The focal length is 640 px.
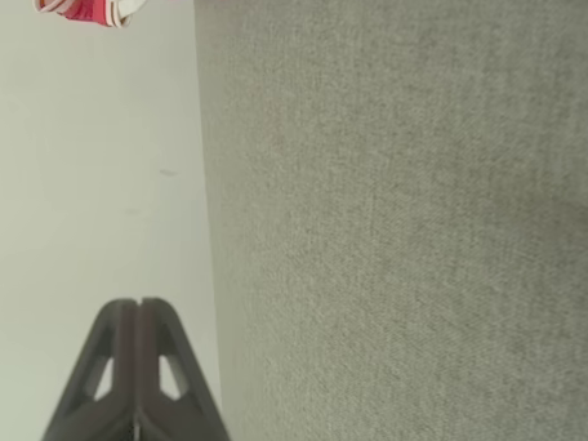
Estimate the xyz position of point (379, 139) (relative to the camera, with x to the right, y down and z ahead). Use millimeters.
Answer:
(21, -20, 175)

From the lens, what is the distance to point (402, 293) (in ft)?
0.561

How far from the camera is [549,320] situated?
128 mm

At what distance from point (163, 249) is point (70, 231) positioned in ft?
0.277

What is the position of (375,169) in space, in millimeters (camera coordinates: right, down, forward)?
(20, -13, 179)

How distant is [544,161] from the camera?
0.416ft

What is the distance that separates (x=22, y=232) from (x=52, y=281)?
5.1cm

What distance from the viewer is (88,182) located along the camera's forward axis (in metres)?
0.520

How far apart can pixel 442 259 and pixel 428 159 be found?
0.023m

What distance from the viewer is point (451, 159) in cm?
14.8

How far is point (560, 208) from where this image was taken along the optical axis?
12.5 cm

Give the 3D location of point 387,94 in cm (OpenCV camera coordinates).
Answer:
(2.2, -3.0, 16.9)

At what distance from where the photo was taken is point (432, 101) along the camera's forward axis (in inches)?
6.01

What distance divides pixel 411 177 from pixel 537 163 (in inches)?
1.49

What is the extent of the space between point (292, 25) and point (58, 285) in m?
0.391

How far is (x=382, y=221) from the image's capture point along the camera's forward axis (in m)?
0.177

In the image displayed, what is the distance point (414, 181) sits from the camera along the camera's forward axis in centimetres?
16.2
